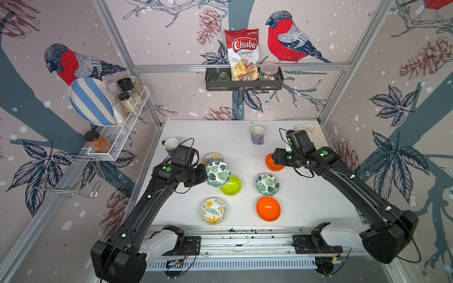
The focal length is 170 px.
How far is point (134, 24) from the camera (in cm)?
79.4
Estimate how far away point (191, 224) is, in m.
0.81
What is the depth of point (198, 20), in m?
0.81
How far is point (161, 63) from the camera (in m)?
0.93
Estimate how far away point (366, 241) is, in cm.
44.0
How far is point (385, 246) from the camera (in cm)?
39.6
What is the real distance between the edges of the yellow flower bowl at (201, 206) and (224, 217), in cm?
12.1
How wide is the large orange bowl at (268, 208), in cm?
11.2
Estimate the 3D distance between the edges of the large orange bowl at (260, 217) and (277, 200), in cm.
11.2
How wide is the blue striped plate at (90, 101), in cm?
13.4
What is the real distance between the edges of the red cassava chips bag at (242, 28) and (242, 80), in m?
0.23
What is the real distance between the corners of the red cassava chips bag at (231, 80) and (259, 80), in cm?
15.0
